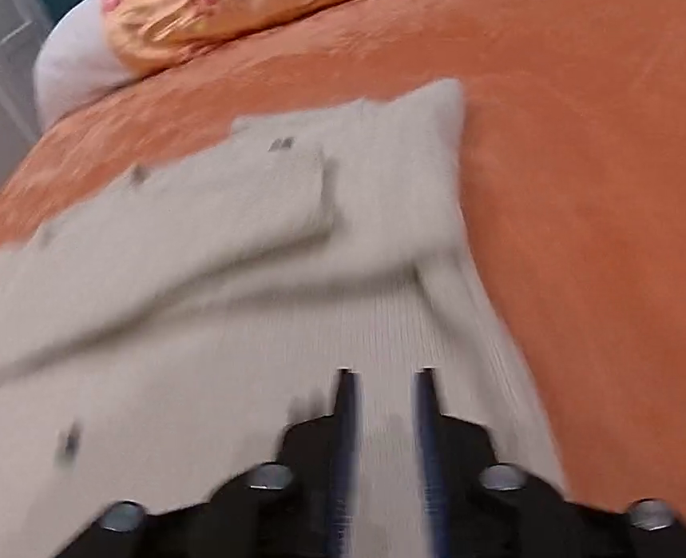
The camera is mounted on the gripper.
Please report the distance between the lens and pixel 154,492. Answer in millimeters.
220 mm.
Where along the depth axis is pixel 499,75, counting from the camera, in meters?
0.387 m.
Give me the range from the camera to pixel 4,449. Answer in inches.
That's 11.2 in.
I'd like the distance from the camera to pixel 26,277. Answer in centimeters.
That's 43.8 cm.
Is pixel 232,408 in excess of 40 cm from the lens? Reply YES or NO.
NO
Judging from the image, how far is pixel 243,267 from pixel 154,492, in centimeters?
Looks like 14.1 cm.
